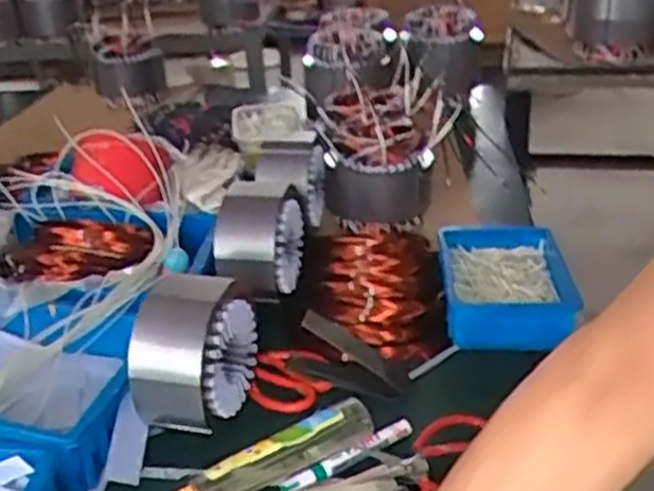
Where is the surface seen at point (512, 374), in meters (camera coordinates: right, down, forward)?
(0.196, 0.137, 0.884)

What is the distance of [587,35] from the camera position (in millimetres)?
1583

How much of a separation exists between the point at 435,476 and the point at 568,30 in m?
1.27

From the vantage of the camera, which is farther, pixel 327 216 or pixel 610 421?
pixel 327 216

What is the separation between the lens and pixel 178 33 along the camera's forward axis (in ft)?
8.07

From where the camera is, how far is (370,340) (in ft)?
3.06

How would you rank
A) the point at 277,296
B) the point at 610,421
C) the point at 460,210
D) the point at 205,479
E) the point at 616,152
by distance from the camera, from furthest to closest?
1. the point at 616,152
2. the point at 460,210
3. the point at 277,296
4. the point at 205,479
5. the point at 610,421

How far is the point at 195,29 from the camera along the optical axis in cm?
273.4

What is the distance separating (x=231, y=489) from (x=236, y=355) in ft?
0.46

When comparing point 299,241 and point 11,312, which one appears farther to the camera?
point 299,241

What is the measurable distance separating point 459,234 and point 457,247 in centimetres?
1.9

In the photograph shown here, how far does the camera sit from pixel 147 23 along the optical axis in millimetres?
2019

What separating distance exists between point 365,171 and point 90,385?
483 mm

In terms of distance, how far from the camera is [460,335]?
0.92 m

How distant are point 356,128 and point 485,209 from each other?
26.1cm

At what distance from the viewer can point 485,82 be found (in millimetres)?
1791

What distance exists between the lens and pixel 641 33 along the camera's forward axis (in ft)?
5.31

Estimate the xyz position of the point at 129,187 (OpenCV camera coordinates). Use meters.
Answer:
(-0.278, -0.082, 1.155)

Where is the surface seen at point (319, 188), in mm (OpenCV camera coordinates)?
(-10, -80, 1148)

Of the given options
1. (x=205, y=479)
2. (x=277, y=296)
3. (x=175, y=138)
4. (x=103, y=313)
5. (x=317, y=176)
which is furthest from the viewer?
(x=175, y=138)

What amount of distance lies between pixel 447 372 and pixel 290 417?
188 millimetres

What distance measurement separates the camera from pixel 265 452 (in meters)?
0.74
